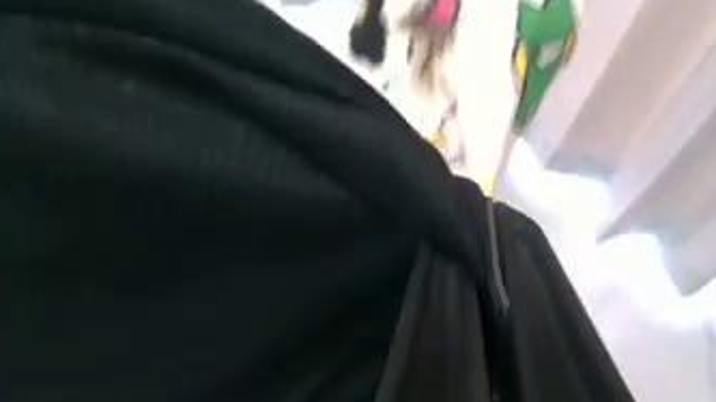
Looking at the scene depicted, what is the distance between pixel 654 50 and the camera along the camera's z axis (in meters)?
1.17

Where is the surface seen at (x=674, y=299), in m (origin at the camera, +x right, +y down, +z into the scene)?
(0.625, 0.195, 1.319)

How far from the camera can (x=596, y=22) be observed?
1.20 meters

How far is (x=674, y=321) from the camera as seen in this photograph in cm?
130.0

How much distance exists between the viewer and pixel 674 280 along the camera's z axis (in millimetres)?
1339

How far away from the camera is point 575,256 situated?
1.34 meters

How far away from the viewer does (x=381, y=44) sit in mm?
433

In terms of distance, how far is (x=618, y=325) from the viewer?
128.0 centimetres

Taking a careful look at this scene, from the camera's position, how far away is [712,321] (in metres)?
1.31

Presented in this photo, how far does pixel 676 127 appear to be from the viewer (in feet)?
4.02
